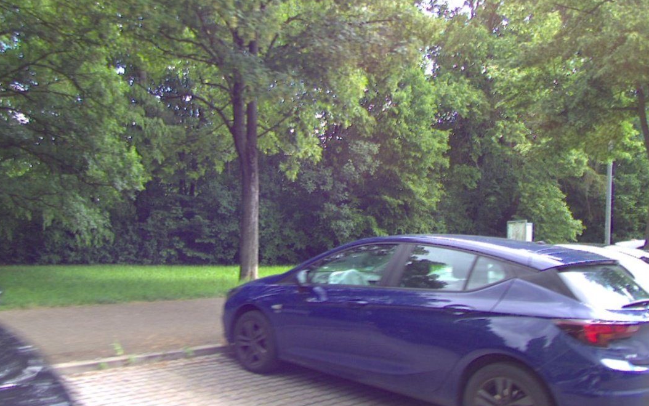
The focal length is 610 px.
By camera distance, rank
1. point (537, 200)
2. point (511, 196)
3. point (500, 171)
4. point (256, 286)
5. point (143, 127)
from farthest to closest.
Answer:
point (511, 196) > point (500, 171) > point (537, 200) > point (143, 127) > point (256, 286)

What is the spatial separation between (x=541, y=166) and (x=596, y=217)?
7.41 m

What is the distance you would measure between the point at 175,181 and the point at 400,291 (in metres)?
27.1

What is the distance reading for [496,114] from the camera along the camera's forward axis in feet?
127

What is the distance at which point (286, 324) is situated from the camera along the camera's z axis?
5799 mm

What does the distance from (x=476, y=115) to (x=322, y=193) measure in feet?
30.2

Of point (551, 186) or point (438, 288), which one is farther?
point (551, 186)

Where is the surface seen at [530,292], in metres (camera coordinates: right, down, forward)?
(1.41, 0.60, 4.46)

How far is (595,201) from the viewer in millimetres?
40457

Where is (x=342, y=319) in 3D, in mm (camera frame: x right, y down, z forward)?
(151, 977, 5341)

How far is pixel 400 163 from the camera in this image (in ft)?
98.7

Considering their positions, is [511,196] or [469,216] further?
[511,196]

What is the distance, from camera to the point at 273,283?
606 centimetres

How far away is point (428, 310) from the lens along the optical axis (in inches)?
190

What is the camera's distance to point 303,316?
5655mm

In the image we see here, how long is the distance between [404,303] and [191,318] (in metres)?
4.44

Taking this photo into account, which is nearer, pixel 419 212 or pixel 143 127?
pixel 143 127

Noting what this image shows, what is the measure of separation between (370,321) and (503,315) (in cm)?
113

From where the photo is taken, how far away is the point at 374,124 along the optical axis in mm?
29205

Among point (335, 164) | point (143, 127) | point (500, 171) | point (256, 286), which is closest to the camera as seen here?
point (256, 286)

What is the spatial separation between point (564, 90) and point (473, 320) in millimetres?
7948

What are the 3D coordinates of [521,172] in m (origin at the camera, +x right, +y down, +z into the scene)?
(11.07, -1.57, 37.01)

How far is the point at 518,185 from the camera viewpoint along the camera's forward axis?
36.8 meters
